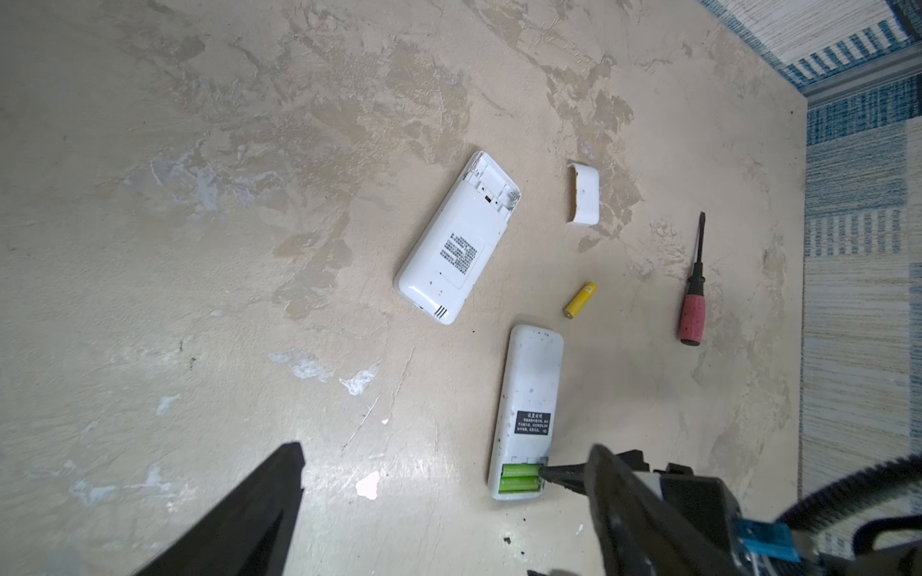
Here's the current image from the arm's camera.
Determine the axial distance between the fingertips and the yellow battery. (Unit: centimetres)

21.0

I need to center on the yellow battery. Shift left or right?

right

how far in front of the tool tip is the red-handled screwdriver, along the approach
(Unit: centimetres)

26.1

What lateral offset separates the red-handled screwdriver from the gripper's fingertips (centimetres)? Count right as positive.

30.1

